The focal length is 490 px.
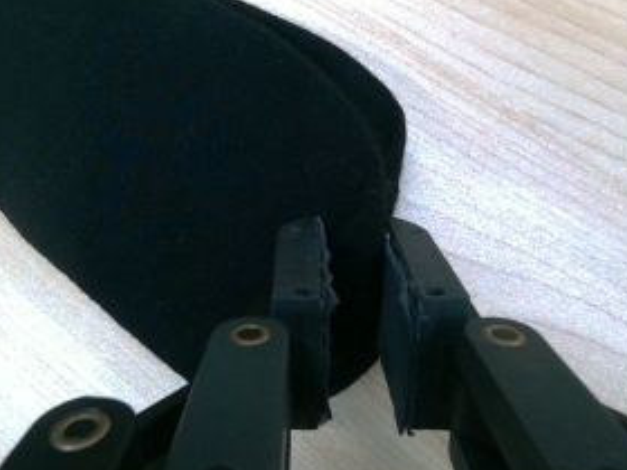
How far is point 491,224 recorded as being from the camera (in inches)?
4.70

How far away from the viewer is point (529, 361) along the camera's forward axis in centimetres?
6.0

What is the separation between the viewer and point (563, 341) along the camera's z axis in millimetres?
115

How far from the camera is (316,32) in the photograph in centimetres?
12.7

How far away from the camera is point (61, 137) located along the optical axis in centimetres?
12.7

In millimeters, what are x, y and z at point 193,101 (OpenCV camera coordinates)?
(-30, -33, 119)

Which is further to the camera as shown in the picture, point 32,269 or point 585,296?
point 32,269

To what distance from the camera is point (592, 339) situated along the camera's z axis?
114mm

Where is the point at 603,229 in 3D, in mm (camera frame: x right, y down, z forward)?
(69, -1, 116)

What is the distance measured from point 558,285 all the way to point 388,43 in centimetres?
7.4

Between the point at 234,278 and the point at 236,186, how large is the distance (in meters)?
0.02

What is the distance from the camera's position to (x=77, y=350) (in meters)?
0.13

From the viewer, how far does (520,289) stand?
0.12 metres

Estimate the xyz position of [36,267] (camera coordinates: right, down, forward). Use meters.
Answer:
(-0.078, 0.009, 0.135)

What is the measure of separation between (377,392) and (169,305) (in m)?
0.06

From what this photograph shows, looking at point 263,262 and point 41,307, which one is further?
point 41,307

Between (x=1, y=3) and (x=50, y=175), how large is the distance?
2.02 inches

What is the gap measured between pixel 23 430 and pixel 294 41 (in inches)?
4.94

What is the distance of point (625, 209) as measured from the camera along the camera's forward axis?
11.5cm

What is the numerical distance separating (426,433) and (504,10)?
0.11m

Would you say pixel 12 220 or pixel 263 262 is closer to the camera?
pixel 263 262
